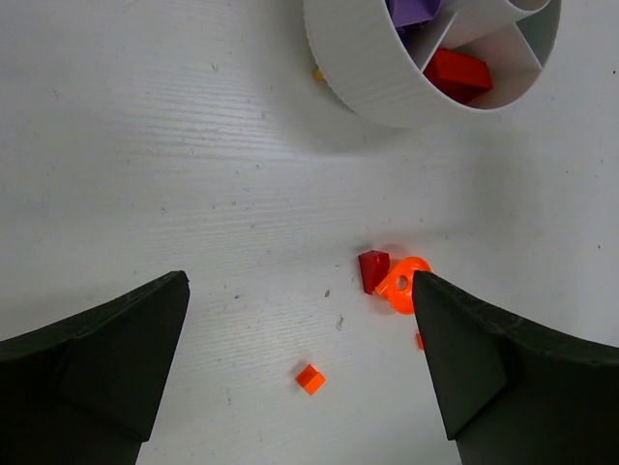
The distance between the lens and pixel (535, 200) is 15.7 in.
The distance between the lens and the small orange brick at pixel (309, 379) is 10.9 in.
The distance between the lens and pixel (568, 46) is 15.7 in.
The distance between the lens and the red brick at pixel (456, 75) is 8.8 in.
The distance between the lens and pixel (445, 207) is 13.3 in.
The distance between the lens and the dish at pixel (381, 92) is 8.6 in.
